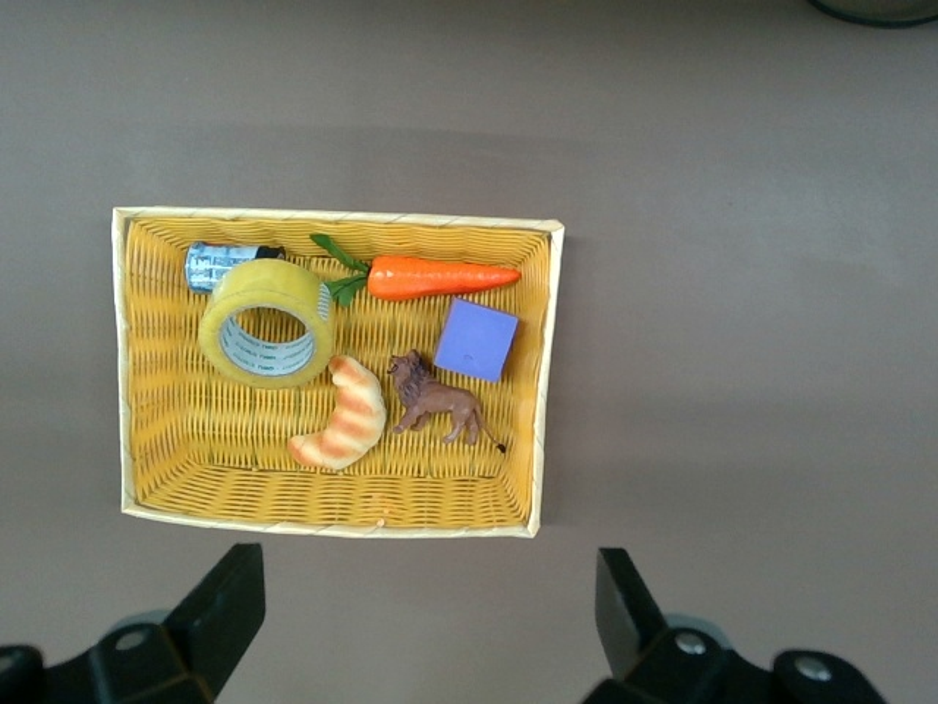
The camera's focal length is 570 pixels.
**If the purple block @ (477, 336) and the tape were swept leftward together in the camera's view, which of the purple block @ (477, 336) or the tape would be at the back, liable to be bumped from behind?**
the purple block

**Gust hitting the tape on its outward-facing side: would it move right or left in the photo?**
right

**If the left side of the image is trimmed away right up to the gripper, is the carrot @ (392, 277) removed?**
yes

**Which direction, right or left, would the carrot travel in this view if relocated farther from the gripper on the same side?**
left

